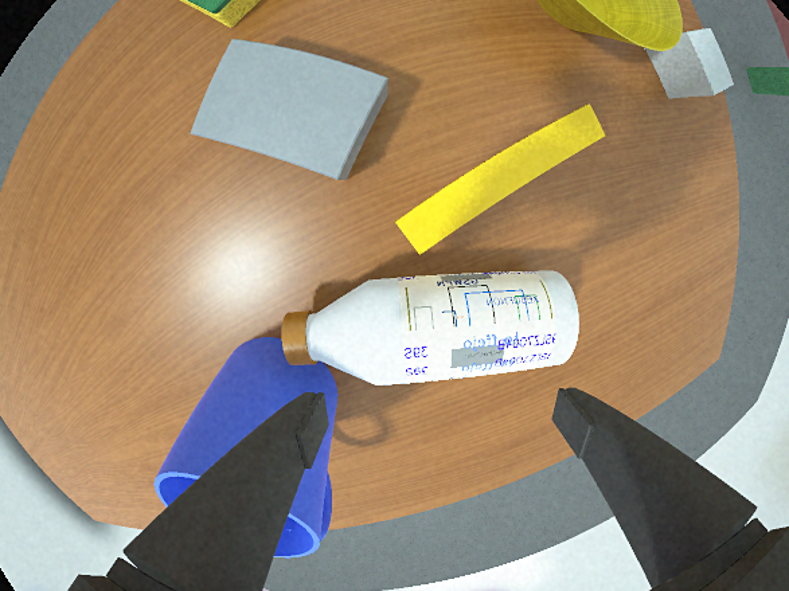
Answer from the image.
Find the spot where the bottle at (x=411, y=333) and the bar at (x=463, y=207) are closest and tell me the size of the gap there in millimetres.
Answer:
15
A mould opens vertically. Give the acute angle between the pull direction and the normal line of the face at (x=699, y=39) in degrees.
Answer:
1
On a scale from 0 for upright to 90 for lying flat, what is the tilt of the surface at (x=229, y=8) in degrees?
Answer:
1
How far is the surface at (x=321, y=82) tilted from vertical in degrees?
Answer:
90
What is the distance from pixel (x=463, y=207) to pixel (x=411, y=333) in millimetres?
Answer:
80
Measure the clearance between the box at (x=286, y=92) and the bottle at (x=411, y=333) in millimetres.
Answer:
53
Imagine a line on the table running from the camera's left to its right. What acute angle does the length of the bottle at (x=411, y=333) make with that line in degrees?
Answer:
4
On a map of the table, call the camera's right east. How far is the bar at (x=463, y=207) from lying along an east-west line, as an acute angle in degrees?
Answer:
37
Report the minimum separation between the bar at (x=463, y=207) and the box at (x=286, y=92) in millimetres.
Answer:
37
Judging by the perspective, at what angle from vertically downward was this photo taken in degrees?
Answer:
22
